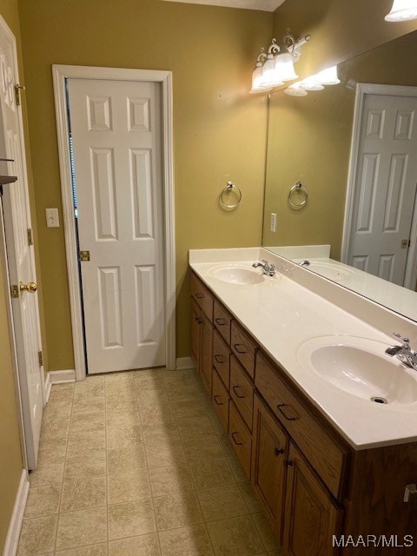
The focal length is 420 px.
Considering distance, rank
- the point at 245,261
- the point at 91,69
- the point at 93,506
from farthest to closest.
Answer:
the point at 245,261
the point at 91,69
the point at 93,506

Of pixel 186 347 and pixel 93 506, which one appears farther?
pixel 186 347

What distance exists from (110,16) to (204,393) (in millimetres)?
2461

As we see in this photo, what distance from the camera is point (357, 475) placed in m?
1.05

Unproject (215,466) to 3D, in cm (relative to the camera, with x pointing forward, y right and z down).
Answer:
(217, 3, 98)

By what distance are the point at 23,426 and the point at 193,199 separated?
5.67ft

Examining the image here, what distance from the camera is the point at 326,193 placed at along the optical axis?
221cm

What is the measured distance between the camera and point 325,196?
2.23 meters

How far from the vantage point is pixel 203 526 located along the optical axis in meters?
1.80

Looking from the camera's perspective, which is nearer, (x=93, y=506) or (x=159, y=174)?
(x=93, y=506)

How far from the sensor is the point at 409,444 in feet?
3.50

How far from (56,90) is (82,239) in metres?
0.92

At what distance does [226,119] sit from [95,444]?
2194mm

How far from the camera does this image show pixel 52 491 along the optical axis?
199cm

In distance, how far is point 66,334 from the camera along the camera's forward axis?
2922 mm

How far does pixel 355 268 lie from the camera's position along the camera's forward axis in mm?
1964

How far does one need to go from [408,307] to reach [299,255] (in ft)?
3.10

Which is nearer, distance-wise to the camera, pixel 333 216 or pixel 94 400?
pixel 333 216

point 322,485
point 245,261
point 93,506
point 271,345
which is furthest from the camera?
point 245,261

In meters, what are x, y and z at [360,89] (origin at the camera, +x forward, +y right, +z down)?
(1.87, 0.68, -0.85)

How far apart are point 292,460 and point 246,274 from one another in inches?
62.1

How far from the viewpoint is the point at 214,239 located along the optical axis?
3000 millimetres

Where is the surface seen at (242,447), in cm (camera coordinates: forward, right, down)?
(191, 16, 78)
